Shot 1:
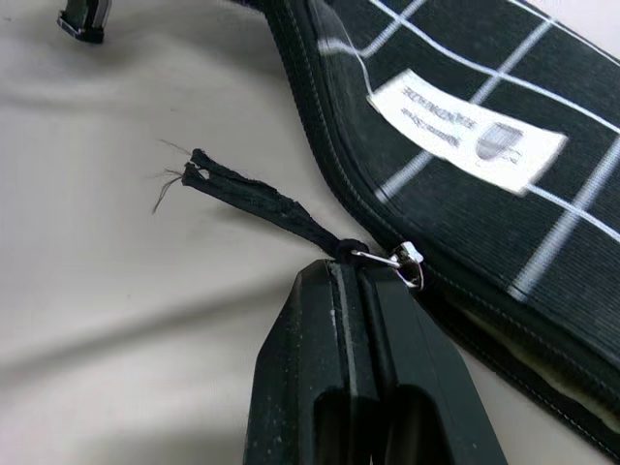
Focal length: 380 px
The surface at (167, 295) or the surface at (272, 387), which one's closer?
surface at (272, 387)
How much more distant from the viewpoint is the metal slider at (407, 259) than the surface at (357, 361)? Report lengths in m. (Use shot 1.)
0.028
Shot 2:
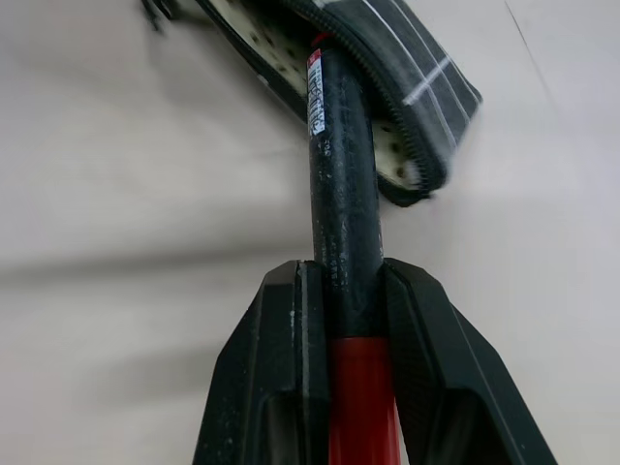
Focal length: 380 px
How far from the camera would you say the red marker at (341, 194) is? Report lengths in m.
0.095
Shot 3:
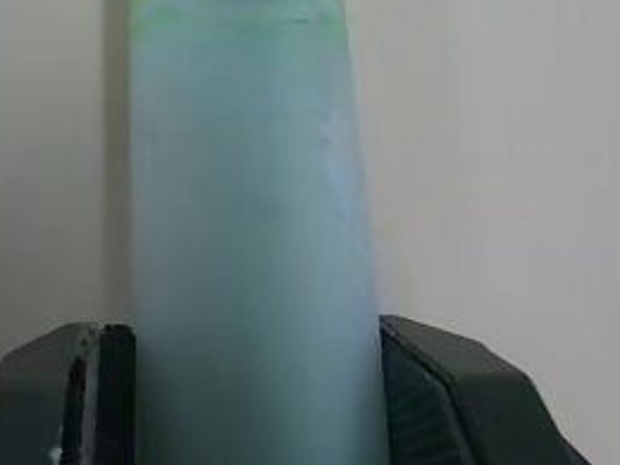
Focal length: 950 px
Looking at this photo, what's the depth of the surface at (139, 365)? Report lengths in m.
0.085
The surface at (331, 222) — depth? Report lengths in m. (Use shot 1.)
0.102
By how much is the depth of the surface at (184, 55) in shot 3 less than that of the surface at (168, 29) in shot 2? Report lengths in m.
0.066
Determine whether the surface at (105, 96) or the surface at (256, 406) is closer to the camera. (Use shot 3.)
surface at (256, 406)
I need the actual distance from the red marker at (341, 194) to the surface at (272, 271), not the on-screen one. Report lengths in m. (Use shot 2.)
0.027
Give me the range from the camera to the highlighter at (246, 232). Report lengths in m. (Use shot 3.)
0.090
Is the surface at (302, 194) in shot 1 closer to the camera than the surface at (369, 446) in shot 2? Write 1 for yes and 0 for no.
0
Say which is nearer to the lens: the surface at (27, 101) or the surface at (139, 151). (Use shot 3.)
surface at (139, 151)
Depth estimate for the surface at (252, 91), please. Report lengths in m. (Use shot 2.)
0.168
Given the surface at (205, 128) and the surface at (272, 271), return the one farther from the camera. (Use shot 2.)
surface at (205, 128)
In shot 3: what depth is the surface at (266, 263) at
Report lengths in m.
0.089
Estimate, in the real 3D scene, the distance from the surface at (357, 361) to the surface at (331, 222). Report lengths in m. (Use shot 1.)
0.047
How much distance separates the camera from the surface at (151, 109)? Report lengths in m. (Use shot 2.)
0.150
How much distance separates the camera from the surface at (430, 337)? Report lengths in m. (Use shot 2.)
0.063
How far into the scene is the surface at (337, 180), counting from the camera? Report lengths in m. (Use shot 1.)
0.102
